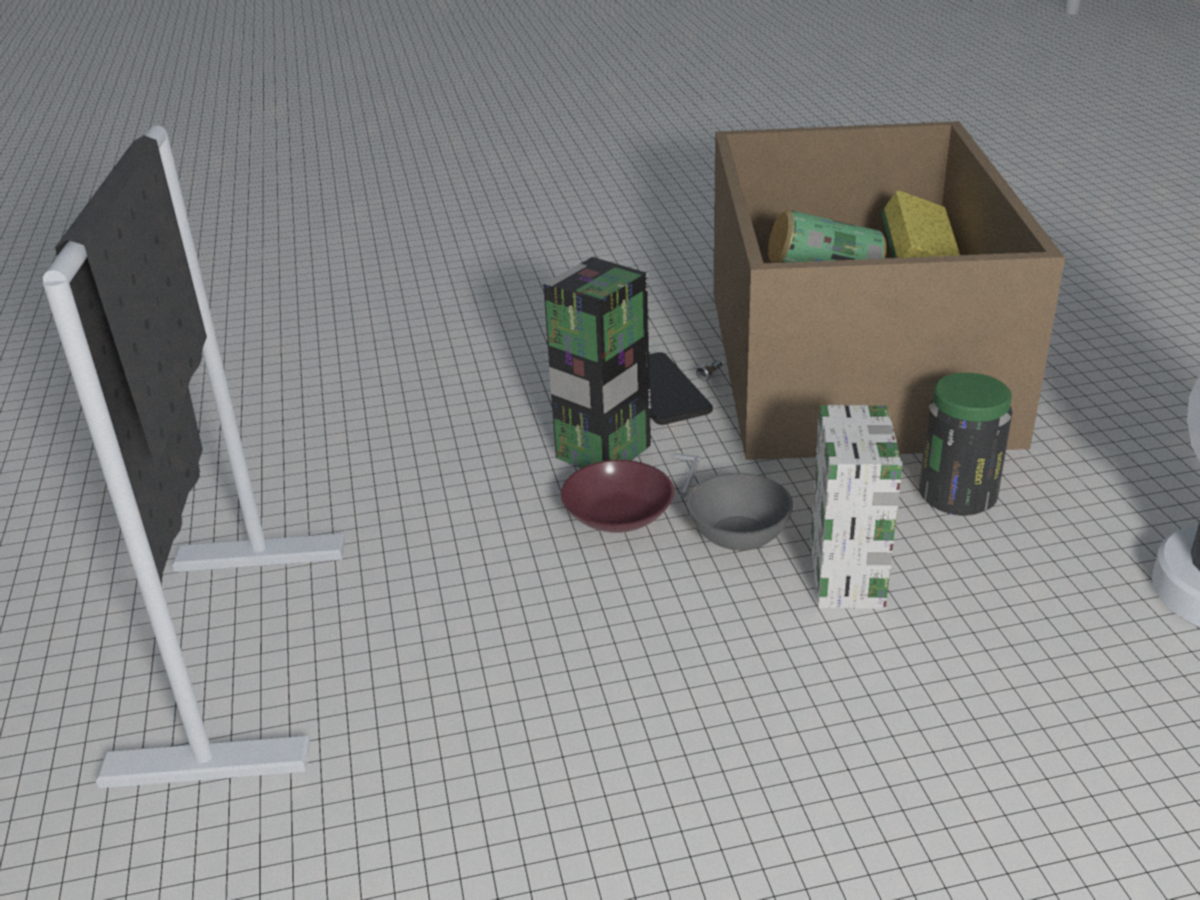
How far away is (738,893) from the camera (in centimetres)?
85.3

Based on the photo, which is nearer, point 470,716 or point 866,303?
point 470,716

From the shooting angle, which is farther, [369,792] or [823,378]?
[823,378]

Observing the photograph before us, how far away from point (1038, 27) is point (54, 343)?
6.883 ft

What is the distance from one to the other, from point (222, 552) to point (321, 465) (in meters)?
0.176

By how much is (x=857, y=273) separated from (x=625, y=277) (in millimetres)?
224

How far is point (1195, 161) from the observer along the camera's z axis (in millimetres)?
1956

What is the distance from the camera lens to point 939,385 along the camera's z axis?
1171 millimetres

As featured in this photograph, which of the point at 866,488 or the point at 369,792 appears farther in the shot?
the point at 866,488

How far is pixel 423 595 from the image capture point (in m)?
1.136

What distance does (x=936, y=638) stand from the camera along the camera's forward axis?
106.0 centimetres

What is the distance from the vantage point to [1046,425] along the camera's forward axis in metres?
1.333

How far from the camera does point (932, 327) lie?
1.215m

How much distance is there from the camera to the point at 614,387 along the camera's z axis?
4.052 feet

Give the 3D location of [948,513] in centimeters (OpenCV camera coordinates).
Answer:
(34.2, 6.2, 120.4)

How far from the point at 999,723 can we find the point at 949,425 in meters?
0.298

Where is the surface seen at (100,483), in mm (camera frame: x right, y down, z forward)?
(-534, 36, 1313)
